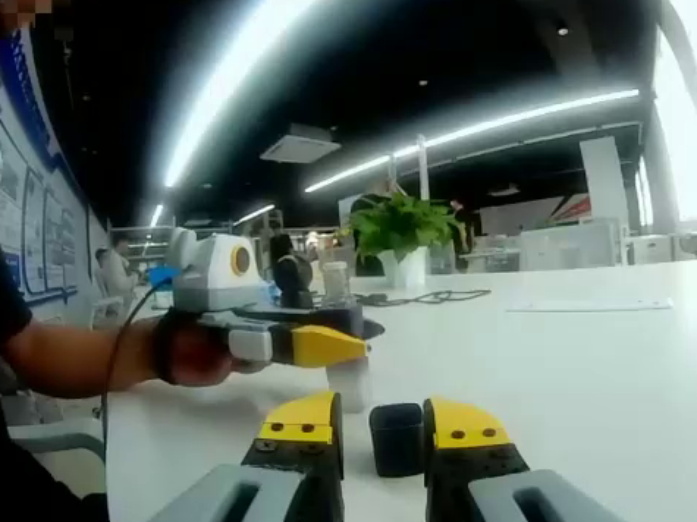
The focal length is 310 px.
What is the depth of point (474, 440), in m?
0.07
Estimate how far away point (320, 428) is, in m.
0.07
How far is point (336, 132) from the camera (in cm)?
410.3
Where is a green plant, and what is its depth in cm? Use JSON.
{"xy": [404, 223], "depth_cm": 96.5}
